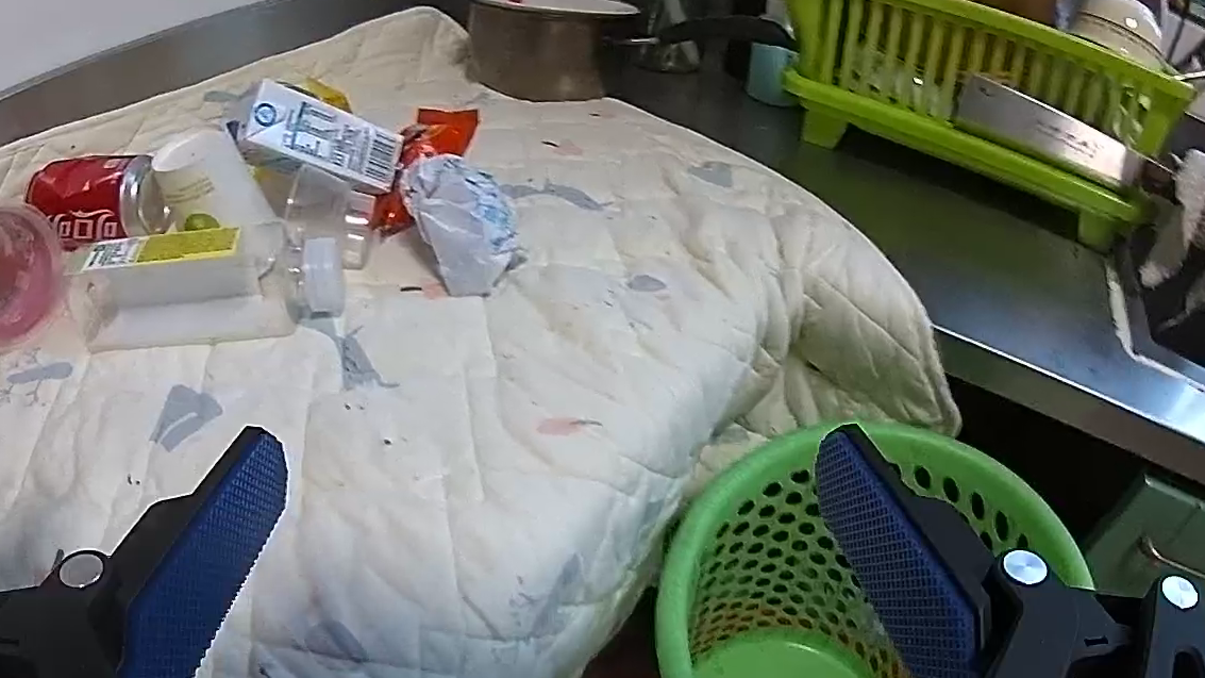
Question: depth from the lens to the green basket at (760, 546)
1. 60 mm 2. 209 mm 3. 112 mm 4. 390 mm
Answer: 4. 390 mm

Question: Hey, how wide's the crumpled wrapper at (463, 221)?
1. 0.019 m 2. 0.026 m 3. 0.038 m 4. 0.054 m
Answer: 4. 0.054 m

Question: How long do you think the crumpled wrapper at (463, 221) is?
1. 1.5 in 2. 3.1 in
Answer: 2. 3.1 in

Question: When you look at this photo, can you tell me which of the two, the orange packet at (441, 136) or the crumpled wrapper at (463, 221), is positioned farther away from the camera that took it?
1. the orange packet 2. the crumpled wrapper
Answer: 1. the orange packet

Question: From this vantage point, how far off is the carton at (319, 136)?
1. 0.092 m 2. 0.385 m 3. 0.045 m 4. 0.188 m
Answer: 2. 0.385 m

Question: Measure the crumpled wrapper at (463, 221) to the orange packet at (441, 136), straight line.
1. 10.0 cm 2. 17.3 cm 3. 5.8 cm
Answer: 1. 10.0 cm

